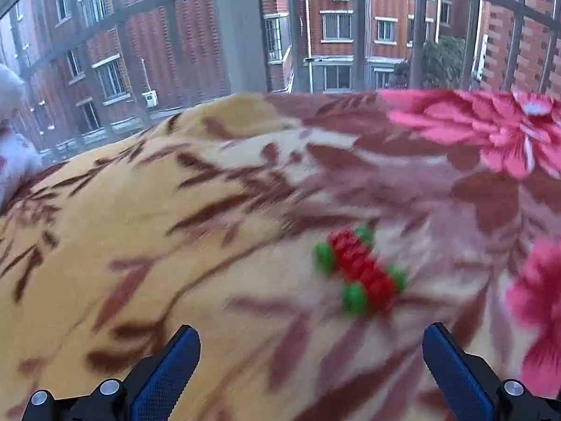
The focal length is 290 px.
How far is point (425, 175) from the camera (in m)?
0.27
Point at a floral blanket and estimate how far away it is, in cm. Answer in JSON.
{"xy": [169, 274], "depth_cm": 20.0}
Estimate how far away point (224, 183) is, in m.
0.27
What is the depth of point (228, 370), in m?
0.16
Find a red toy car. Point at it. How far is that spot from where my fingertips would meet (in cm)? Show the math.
Where the fingertips would meet: pixel (312, 325), depth ≈ 13.1 cm
Red toy car: pixel (360, 271), depth ≈ 18.1 cm
Forward = object depth - fingertip depth = 18.1 - 13.1 = 5.0 cm
Right of the fingertips ≈ 3.0 cm
Down from the fingertips ≈ -2.1 cm
Total distance = √(forward² + right² + down²) = √(5.0² + 3.0² + (-2.1)²) = 6.2 cm
